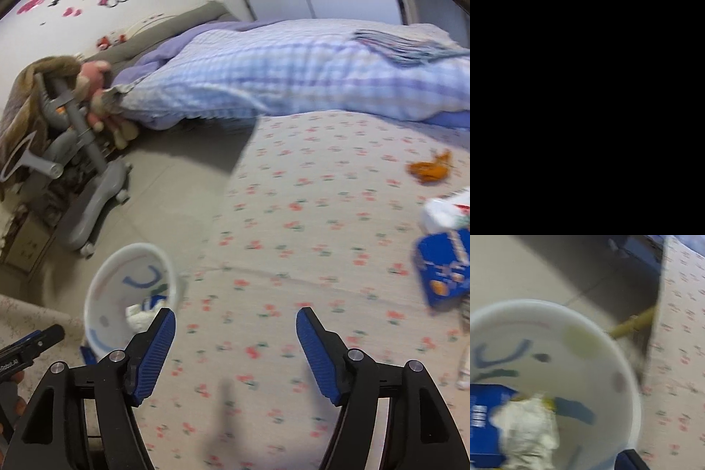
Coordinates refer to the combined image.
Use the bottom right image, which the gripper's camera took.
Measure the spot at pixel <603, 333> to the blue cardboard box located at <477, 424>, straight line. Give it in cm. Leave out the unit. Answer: 16.0
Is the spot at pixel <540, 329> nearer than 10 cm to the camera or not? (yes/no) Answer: no
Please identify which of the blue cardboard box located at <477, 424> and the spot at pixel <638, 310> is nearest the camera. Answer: blue cardboard box located at <477, 424>
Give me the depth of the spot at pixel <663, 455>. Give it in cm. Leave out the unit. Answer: 23.1
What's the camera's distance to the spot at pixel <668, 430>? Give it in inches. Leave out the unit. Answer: 9.7
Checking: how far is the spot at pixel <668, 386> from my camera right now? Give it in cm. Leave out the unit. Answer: 27.2
